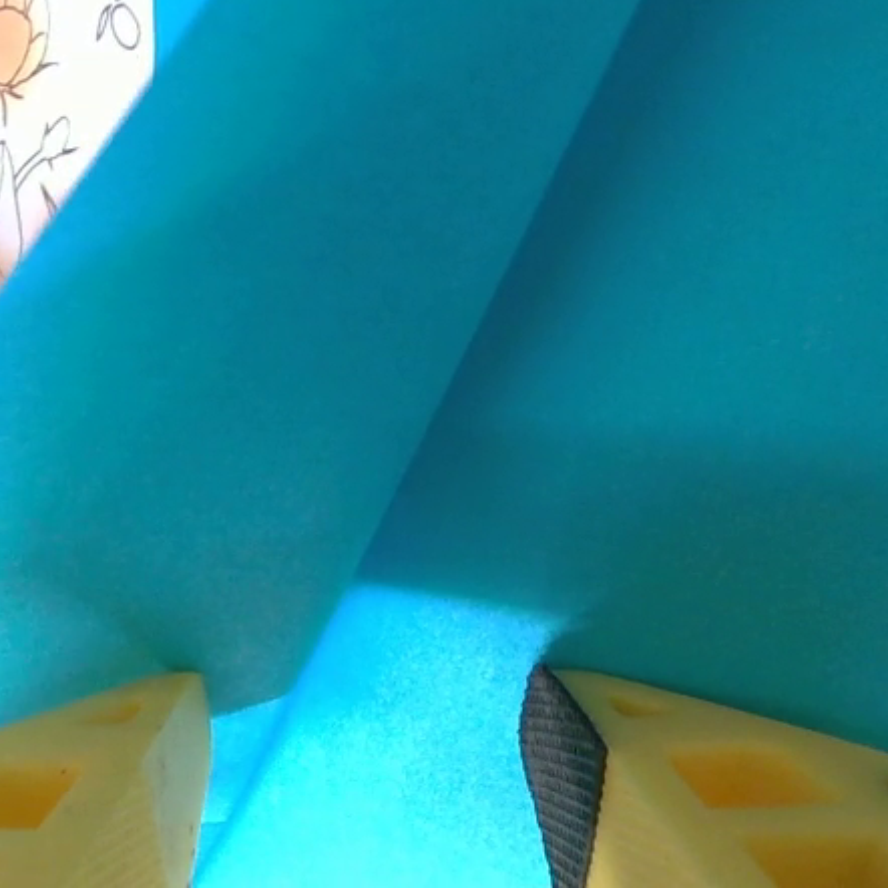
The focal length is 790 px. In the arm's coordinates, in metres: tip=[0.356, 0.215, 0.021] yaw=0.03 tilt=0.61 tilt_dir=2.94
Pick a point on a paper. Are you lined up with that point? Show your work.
Paper: pixel (523, 226)
Going straight down, the gripper lands at: (377, 704)
Error right in the image ≈ 0.016 m
Error up in the image ≈ 0.056 m
Image right, in the arm's axes = (cos(yaw), sin(yaw)) = (cos(0.03), sin(0.03)) = (1.000, 0.030)
Image up, in the arm's axes = (-sin(yaw), cos(yaw)) = (-0.030, 1.000)
Move = error right × image right + error up × image up = 0.016 × (1.000, 0.030) + 0.056 × (-0.030, 1.000) = (0.014, 0.056) m
Goal = tip + move = (0.356, 0.215) + (0.014, 0.056) = (0.370, 0.271) m
Length of the move = √(0.014² + 0.056²) = 0.058 m
Lined up (within 0.02 m)? 0.058 ≥ 0.02, so no
